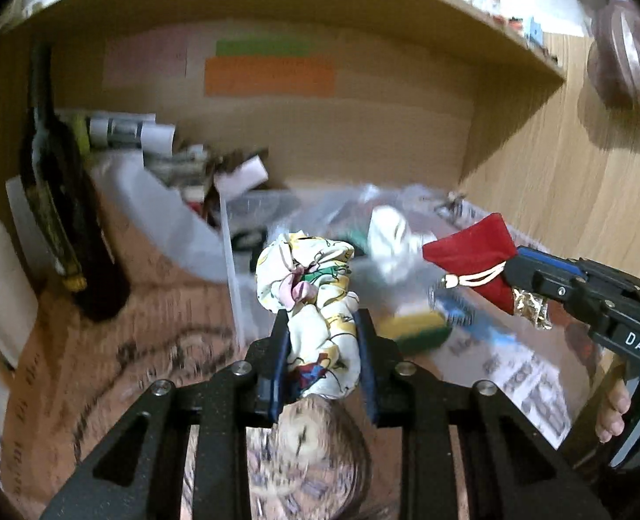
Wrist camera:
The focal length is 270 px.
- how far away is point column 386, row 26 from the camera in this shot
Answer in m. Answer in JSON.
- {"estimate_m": 0.276}
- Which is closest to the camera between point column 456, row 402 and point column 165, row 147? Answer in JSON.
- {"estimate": "point column 456, row 402"}
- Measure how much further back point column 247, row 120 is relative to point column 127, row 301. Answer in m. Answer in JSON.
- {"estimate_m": 0.126}
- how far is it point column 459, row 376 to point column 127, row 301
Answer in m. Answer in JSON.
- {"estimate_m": 0.343}
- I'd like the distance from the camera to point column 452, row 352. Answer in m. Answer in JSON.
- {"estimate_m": 0.226}
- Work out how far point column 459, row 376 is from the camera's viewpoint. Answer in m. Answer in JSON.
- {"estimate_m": 0.202}
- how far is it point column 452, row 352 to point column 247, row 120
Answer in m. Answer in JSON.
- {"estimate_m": 0.412}
